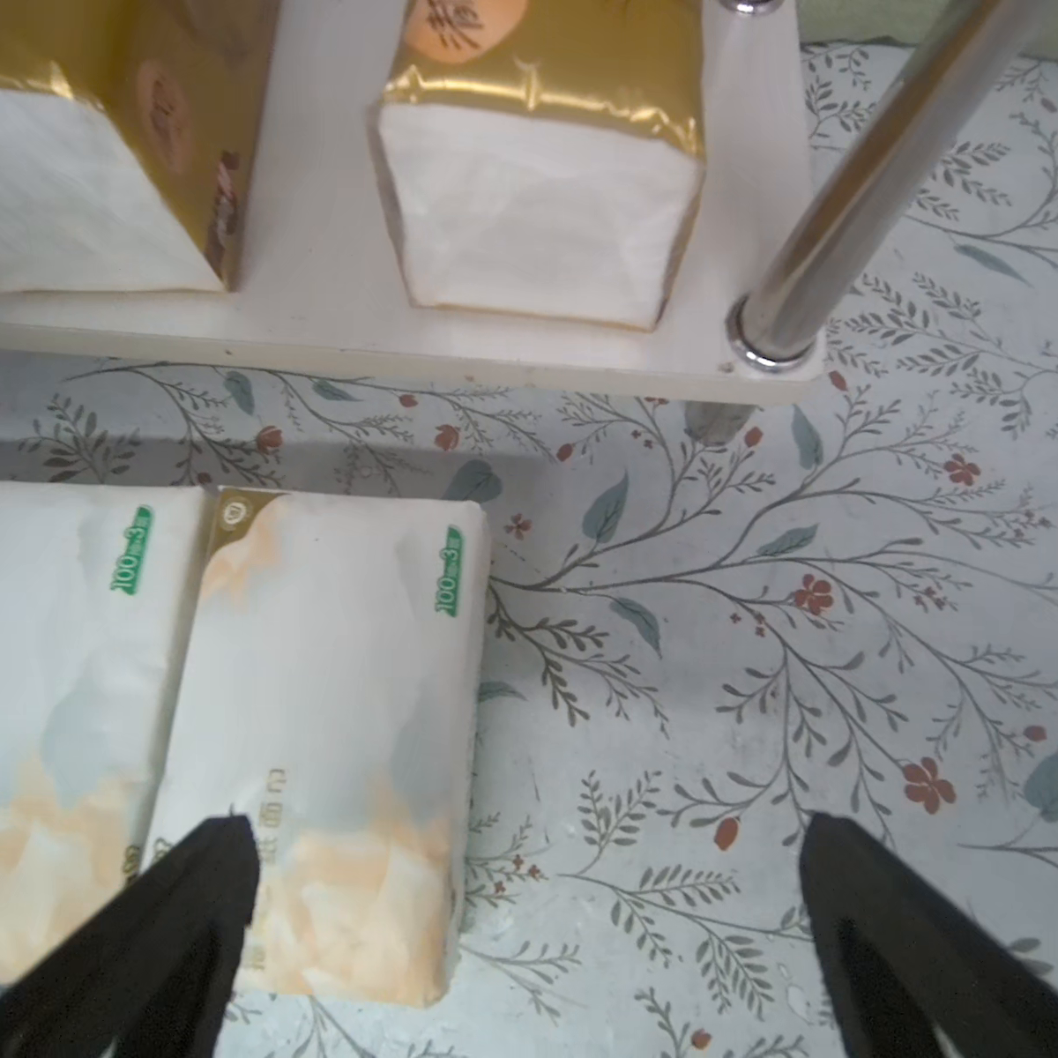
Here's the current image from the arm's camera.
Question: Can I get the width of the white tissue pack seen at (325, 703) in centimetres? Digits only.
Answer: 8.8

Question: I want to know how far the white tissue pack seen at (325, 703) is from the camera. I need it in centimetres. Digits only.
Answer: 17.4

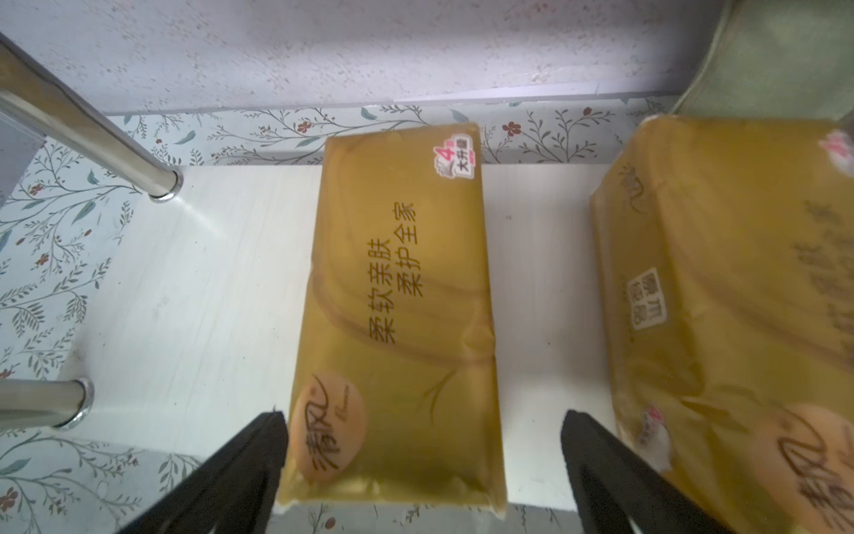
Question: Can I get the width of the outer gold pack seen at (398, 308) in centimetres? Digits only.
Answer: 7.8

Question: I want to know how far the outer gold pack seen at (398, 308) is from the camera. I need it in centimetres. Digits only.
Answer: 11.7

